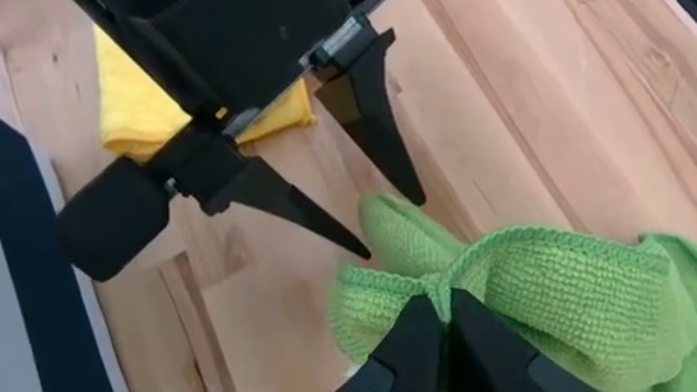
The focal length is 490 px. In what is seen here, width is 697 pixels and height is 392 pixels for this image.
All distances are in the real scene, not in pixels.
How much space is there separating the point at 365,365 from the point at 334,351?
0.231m

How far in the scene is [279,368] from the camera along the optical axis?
29.3 cm

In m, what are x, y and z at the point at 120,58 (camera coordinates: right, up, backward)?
(-0.161, 0.097, -0.374)

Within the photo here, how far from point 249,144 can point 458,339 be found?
0.958ft

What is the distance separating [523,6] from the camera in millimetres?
338

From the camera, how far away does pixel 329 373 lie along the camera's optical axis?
284 millimetres

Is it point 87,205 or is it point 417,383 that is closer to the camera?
point 417,383

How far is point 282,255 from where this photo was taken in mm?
318

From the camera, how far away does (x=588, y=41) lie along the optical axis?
0.316 metres

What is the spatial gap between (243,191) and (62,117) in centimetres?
28.0

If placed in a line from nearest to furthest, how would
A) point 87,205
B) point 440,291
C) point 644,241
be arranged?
point 440,291, point 87,205, point 644,241

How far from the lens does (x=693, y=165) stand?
0.890ft

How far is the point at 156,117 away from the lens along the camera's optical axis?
34.5cm

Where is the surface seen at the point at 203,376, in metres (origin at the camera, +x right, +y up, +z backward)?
(-0.088, -0.111, -0.303)

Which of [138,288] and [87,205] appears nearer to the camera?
[87,205]

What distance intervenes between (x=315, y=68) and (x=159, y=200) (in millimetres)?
85

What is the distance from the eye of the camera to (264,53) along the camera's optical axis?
15.0 cm

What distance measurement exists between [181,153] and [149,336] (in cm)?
18.1

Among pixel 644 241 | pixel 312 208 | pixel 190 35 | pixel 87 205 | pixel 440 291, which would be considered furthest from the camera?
pixel 644 241

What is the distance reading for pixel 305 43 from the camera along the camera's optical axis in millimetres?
154

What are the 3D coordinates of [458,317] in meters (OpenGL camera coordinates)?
(0.020, -0.022, -0.087)

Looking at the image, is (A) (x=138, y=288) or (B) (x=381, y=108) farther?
(A) (x=138, y=288)

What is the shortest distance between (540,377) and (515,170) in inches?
9.92
